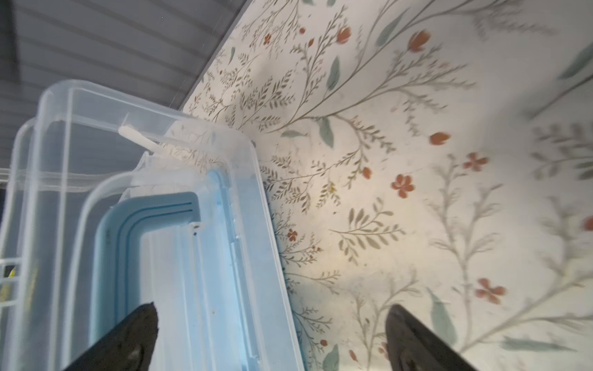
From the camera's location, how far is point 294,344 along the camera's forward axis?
0.236 metres

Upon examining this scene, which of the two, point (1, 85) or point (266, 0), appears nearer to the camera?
point (266, 0)

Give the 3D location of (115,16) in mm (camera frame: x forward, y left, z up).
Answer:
(350, 296, 259)

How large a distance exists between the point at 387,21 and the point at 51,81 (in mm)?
605

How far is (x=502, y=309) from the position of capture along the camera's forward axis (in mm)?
155

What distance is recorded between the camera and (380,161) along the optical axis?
8.19 inches

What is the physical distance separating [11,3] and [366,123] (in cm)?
51.6

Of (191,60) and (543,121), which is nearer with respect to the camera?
(543,121)

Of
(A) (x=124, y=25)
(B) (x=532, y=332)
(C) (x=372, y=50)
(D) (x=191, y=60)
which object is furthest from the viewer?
(D) (x=191, y=60)

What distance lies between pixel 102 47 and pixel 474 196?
56.8 centimetres

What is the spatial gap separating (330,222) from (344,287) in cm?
5.7

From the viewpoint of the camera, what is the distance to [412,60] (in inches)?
7.68

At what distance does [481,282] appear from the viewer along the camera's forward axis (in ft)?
0.532

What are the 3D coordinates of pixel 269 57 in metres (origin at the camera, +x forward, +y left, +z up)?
(0.313, 0.038, 0.162)

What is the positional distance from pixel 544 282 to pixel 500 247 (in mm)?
23

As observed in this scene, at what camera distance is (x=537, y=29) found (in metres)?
0.152

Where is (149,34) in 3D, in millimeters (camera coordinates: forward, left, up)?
(393, 265, 254)

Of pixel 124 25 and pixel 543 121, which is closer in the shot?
pixel 543 121

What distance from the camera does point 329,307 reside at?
0.233 meters

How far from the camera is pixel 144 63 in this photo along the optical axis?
440mm

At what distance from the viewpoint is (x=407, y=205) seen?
192 mm

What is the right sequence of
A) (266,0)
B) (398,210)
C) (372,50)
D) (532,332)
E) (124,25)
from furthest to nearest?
(124,25) > (266,0) > (372,50) > (398,210) > (532,332)

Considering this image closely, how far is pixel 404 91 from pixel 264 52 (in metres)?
0.206
